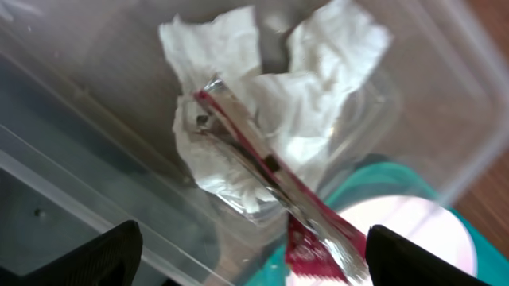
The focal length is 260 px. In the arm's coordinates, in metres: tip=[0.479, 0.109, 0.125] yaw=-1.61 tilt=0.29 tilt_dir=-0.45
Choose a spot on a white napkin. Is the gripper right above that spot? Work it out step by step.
White napkin: at (338, 42)
Going straight down, the gripper lands at: (238, 163)
Error right in the picture ≈ 0.066 m
Error up in the picture ≈ 0.086 m
Picture right, in the arm's axes = (cos(yaw), sin(yaw)) = (cos(-1.61), sin(-1.61)) = (-0.039, -0.999)
Picture up, in the arm's axes = (-sin(yaw), cos(yaw)) = (0.999, -0.039)
Move = error right × picture right + error up × picture up = 0.066 × (-0.039, -0.999) + 0.086 × (0.999, -0.039) = (0.083, -0.069) m
New position = tip + move = (0.479, 0.109) + (0.083, -0.069) = (0.562, 0.040) m
Length of the move = √(0.083² + (-0.069)²) = 0.108 m
Lined up (within 0.02 m)? 0.108 ≥ 0.02, so no
